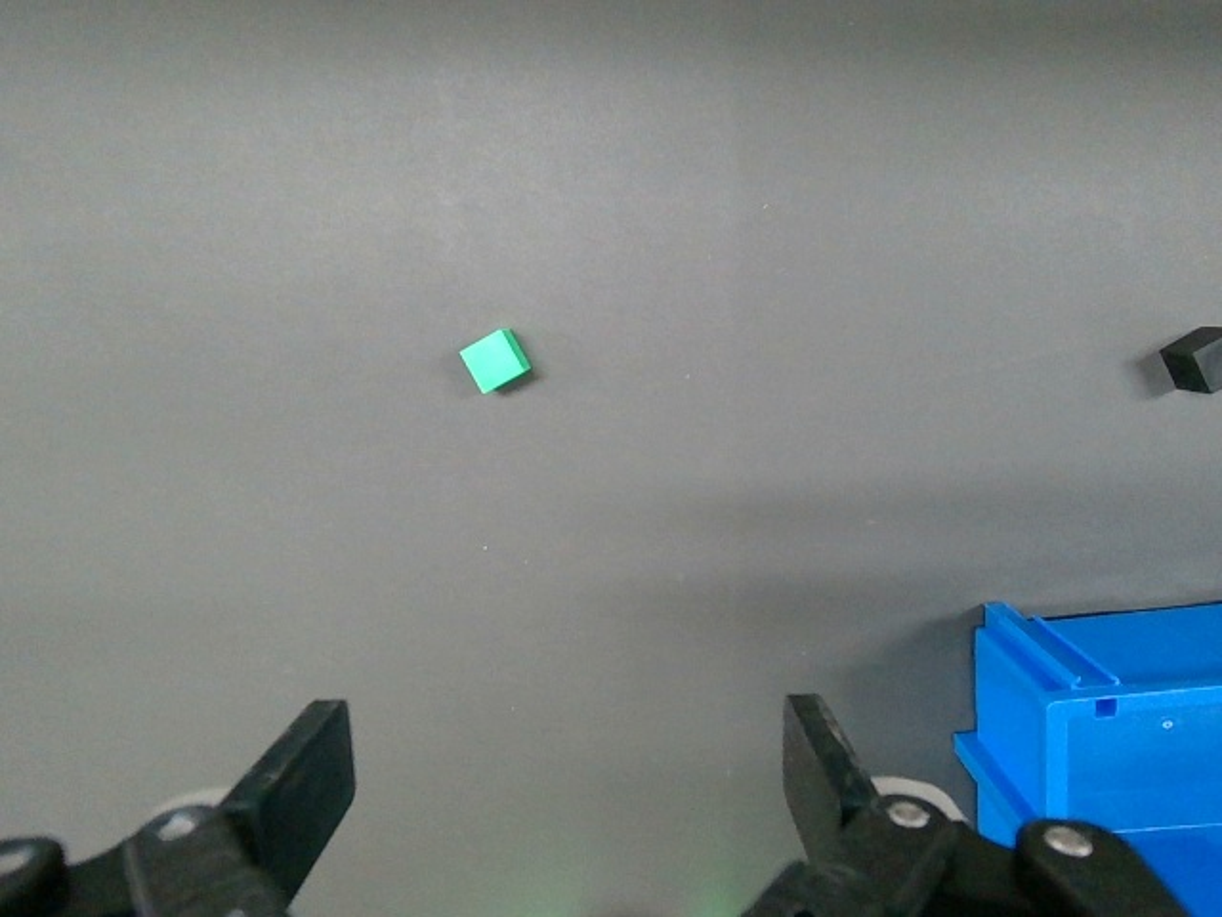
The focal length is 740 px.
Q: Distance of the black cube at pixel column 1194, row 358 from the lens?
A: roughly 0.527 m
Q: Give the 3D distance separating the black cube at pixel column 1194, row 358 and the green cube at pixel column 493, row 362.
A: roughly 0.506 m
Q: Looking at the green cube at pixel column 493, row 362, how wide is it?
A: roughly 0.043 m
